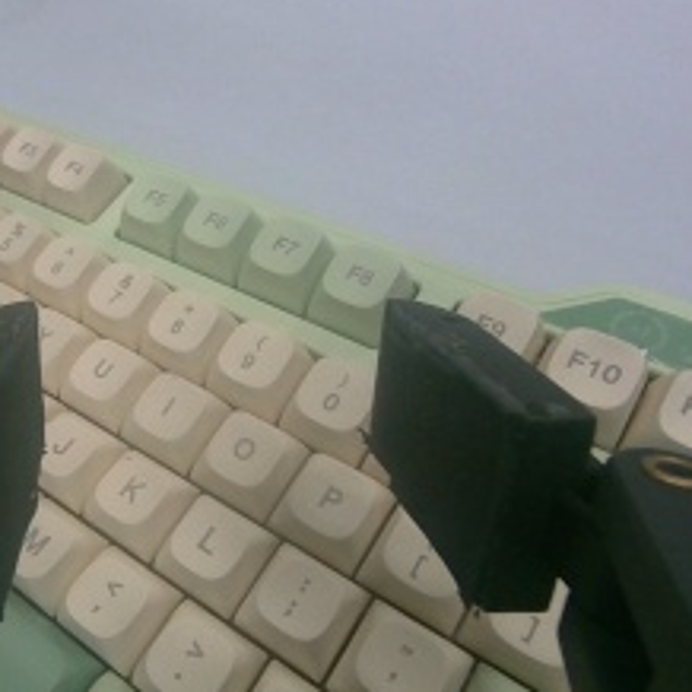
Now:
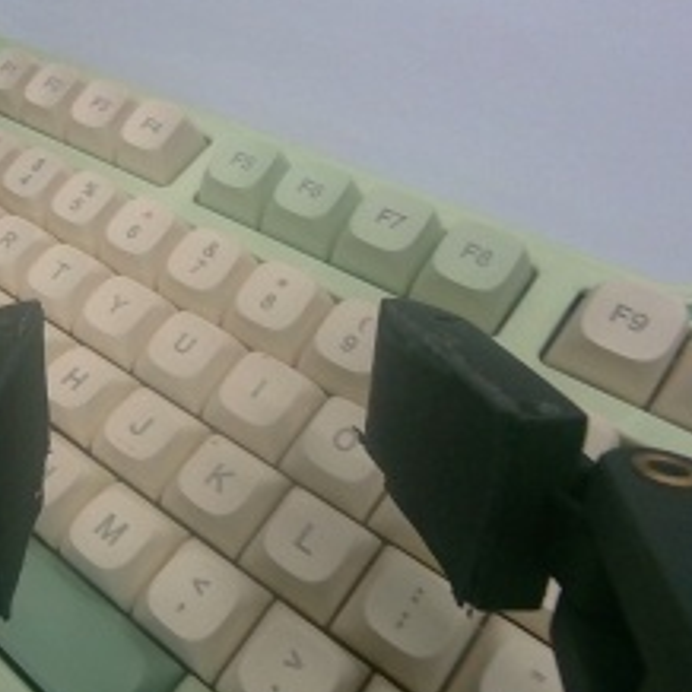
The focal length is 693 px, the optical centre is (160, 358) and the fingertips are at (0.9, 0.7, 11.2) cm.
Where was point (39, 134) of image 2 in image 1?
out of view
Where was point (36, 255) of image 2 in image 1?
out of view
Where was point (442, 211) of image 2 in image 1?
[331, 235]
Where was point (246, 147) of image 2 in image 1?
[158, 185]
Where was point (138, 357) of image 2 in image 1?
[62, 383]
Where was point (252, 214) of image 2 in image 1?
[166, 246]
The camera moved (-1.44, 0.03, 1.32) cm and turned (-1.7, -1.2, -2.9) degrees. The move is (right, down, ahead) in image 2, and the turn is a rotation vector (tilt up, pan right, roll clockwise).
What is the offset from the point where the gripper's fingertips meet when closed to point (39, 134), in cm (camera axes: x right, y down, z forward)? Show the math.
Match in image 1: out of view, so can't triangulate
Depth by eye: about 19.5 cm
Right of the camera = (x - centre x) * depth / focal length = (39 - 160) * 19.5 / 693 = -3.4 cm
Down from the camera = (y - centre y) * depth / focal length = (134 - 358) * 19.5 / 693 = -6.3 cm
From the fingertips = (right, down, depth) - fingertips = (-3.4, -6.3, 19.5) - (0.9, 0.7, 11.2) = (-4.3, -7.0, 8.3) cm
Would the fingertips close on that exact spot? no
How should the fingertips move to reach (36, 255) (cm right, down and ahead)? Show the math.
Match in image 1: out of view, so can't triangulate
Depth by eye: about 16.5 cm
Right of the camera = (x - centre x) * depth / focal length = (36 - 160) * 16.5 / 693 = -3.0 cm
Down from the camera = (y - centre y) * depth / focal length = (255 - 358) * 16.5 / 693 = -2.5 cm
From the fingertips = (right, down, depth) - fingertips = (-3.0, -2.5, 16.5) - (0.9, 0.7, 11.2) = (-3.9, -3.2, 5.3) cm
Would the fingertips close on that exact spot? no
